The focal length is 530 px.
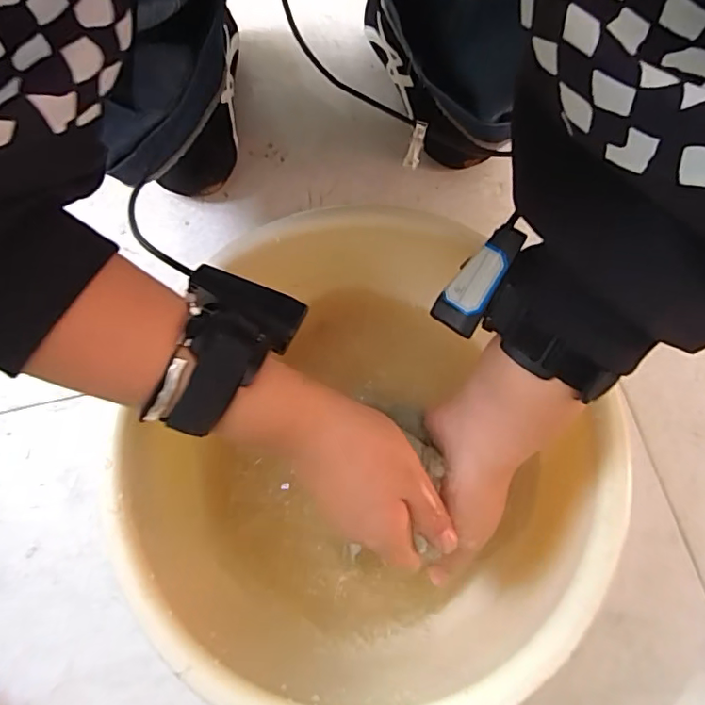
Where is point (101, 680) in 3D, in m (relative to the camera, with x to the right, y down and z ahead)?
(-0.185, 0.238, 0.427)

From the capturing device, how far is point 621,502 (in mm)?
333

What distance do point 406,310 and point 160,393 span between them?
0.843 ft

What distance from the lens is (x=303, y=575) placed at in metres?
0.418

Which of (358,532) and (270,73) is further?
(270,73)

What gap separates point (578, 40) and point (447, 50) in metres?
0.273

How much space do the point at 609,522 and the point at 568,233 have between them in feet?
0.627

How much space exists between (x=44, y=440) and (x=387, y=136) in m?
0.442

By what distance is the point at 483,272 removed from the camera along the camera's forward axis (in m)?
0.303

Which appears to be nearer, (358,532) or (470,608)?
(358,532)

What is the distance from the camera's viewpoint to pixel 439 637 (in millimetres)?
389

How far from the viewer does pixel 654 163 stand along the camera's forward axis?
19.1 centimetres

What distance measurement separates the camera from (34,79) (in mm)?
191

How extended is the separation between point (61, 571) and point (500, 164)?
541 mm

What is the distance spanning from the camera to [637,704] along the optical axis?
1.320ft

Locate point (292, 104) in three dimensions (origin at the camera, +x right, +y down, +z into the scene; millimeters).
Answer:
(-66, -282, 568)

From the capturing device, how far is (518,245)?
0.966 ft

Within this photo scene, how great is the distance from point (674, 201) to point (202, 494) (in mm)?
368

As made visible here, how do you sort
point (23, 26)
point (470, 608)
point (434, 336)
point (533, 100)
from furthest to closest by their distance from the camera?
point (434, 336), point (470, 608), point (533, 100), point (23, 26)

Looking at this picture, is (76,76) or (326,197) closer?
(76,76)

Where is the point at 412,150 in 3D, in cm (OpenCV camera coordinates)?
(5.6, -18.8, 46.7)

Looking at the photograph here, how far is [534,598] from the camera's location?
1.127 ft

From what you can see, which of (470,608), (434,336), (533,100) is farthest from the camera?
(434,336)
